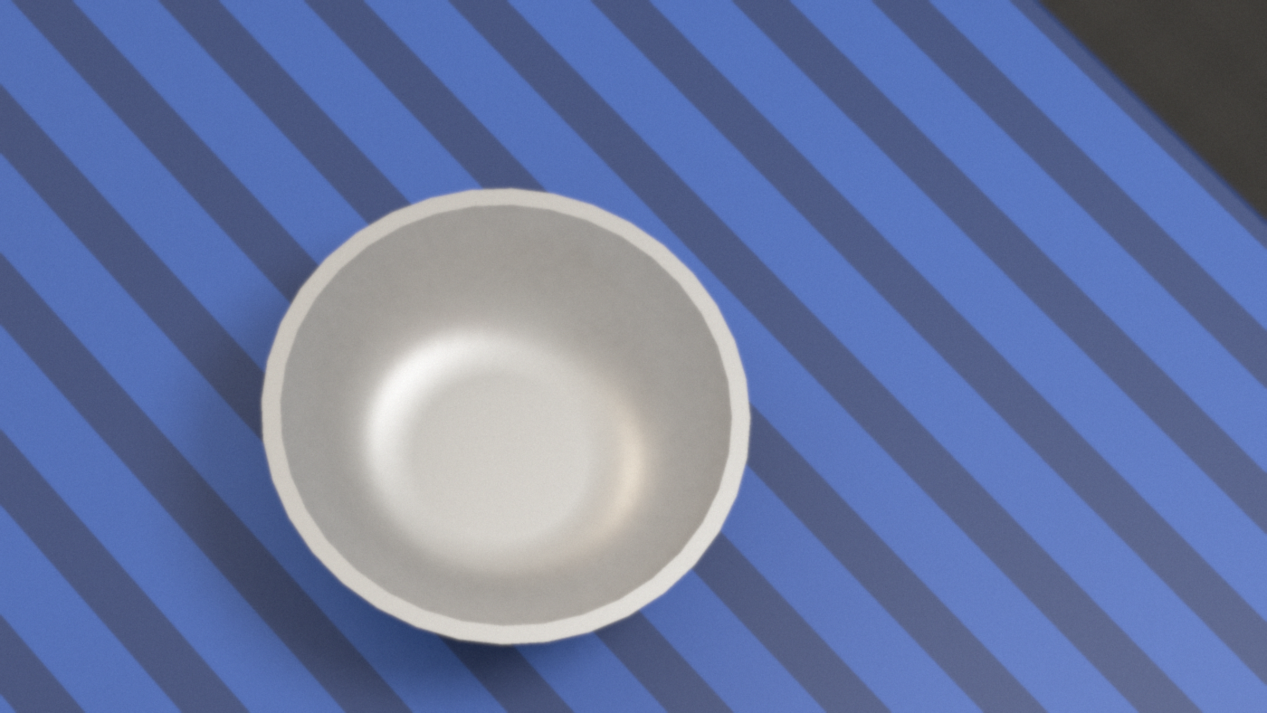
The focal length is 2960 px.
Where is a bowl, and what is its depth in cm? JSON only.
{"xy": [505, 416], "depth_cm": 51.1}
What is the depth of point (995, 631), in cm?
50.9
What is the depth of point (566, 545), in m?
0.503
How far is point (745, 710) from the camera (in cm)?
49.9
